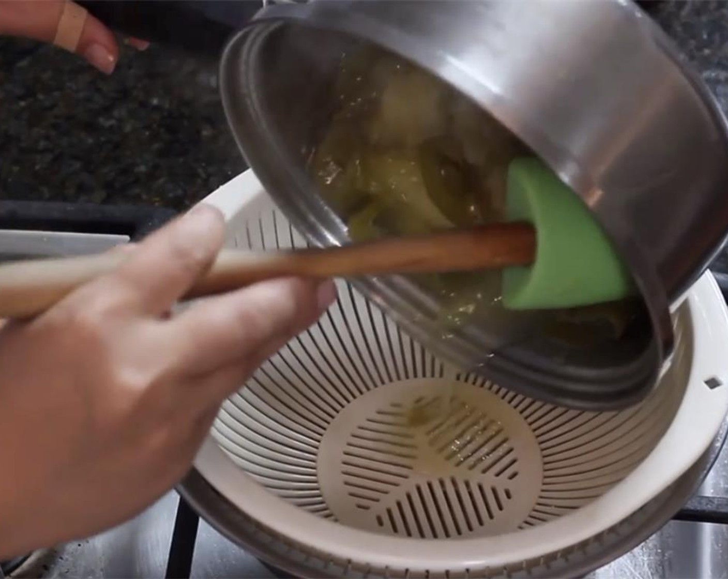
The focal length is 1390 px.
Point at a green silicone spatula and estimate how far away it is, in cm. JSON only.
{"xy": [559, 246], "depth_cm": 55.8}
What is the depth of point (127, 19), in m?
0.76
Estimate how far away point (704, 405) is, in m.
0.60
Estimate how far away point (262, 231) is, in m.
0.71
